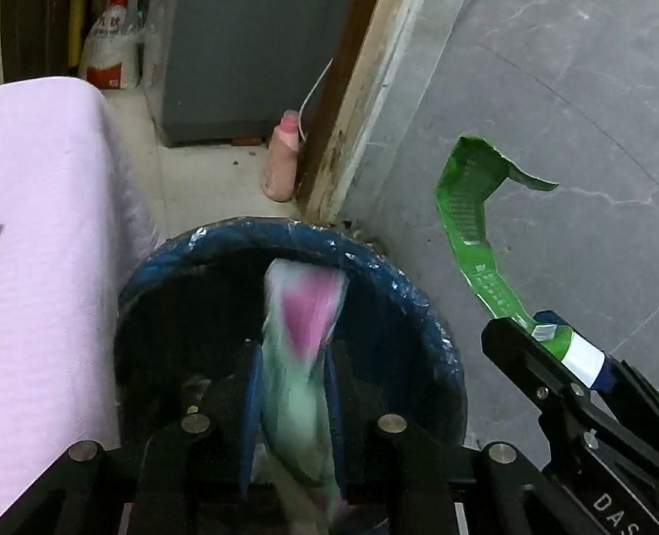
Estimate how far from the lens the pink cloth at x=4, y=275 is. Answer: about 8.9 cm
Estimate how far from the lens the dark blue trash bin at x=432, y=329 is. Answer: about 29.3 cm
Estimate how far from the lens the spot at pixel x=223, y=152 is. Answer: about 101.8 cm
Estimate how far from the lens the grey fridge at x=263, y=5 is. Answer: about 74.0 cm
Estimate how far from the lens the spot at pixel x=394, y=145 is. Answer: about 77.6 cm
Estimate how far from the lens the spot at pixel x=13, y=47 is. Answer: about 71.3 cm
